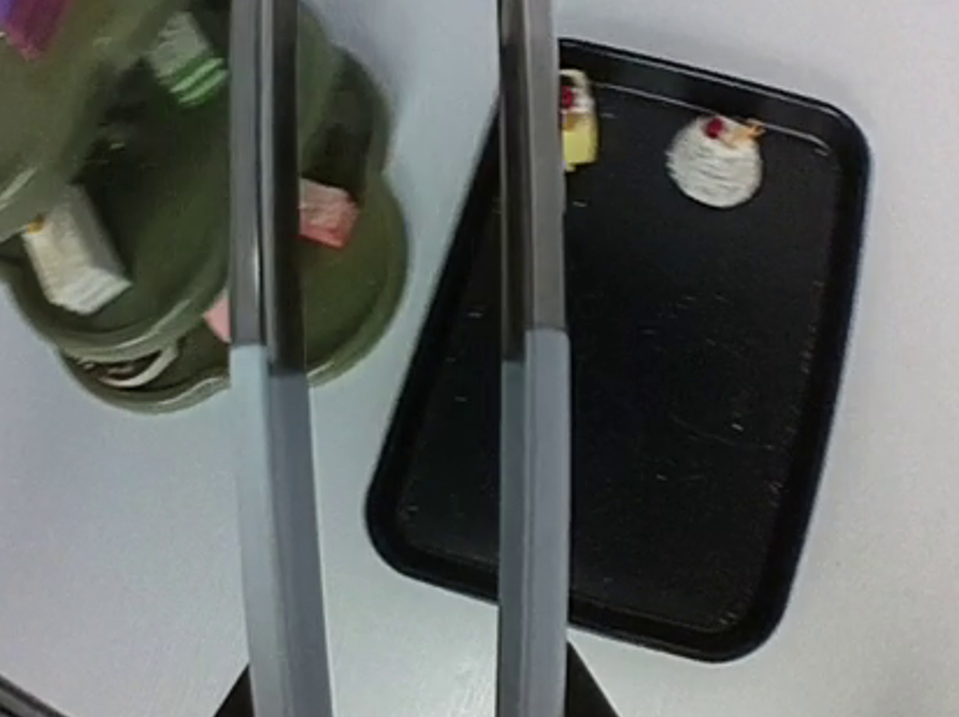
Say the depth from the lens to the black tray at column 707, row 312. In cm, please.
Depth: 45.4 cm.

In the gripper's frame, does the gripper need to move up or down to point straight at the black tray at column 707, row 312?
To aim directly at the black tray at column 707, row 312, the end effector must shift, in its own frame, down.

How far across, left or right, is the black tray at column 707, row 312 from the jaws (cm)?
For the black tray at column 707, row 312: 17.5 cm to the right.

